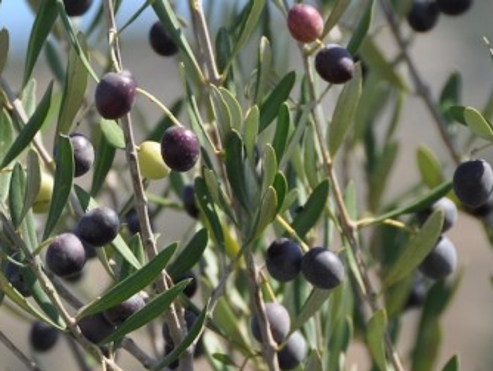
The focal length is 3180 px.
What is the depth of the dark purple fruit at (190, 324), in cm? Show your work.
Endpoints: (195, 307), (172, 369)
Real size: about 2.6 cm
Apparent size = sqrt((195 - 172)^2 + (369 - 307)^2) = 66 px
Distance from the camera = focal length * real size / apparent size = 3180 * 2.6 / 66 = 125.3 cm
